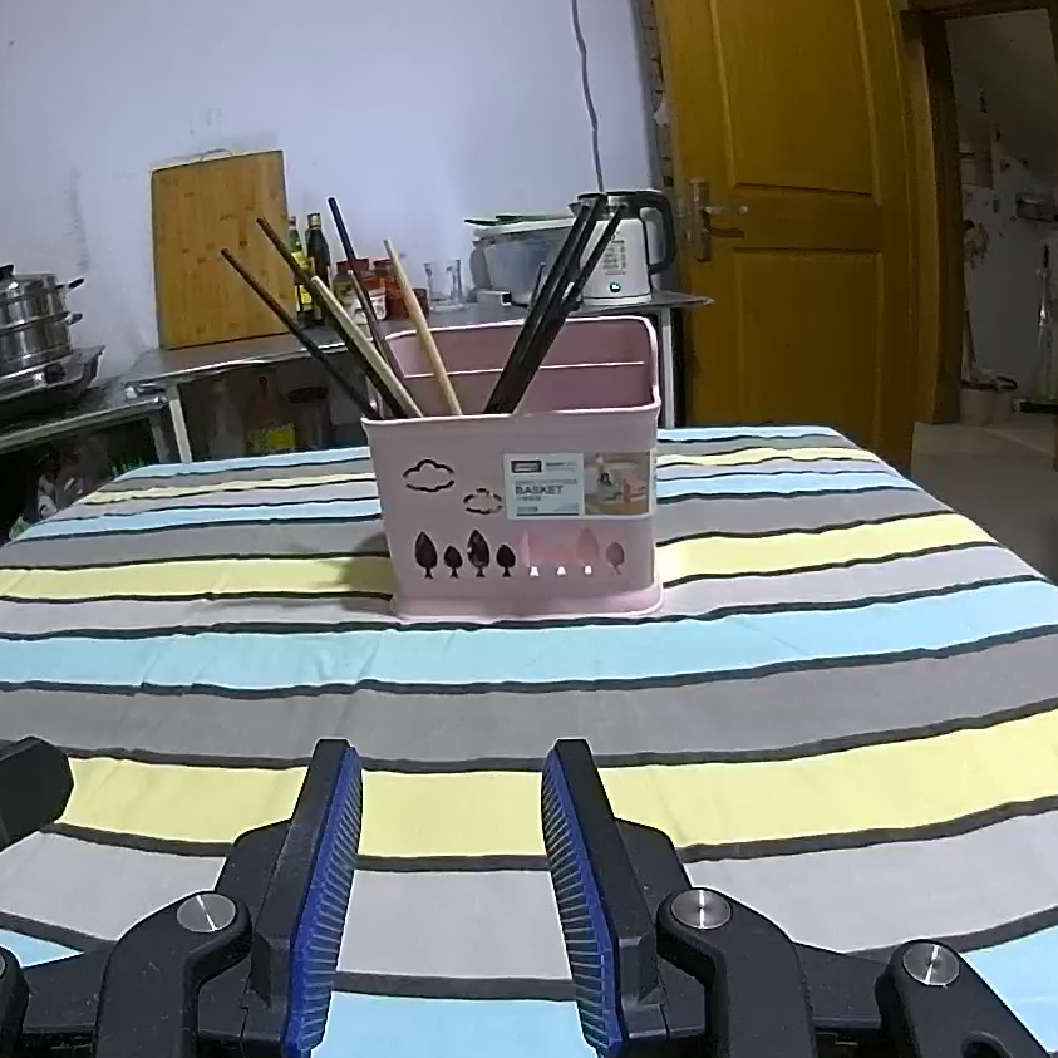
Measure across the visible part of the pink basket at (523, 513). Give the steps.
Real size ≈ 13.6 cm
Edges: (376, 473), (653, 463)
Size in the image = sqrt((653 - 376)^2 + (473 - 463)^2) = 277 px
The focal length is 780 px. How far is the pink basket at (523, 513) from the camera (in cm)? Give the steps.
Distance = focal length * real size / size in the image = 780 * 13.6 / 277 = 38.3 cm
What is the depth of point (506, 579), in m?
0.397
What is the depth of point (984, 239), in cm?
280.7
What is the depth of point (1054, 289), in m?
2.895
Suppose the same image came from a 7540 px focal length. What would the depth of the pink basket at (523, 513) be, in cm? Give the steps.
Distance = focal length * real size / size in the image = 7540 * 13.6 / 277 = 370.2 cm
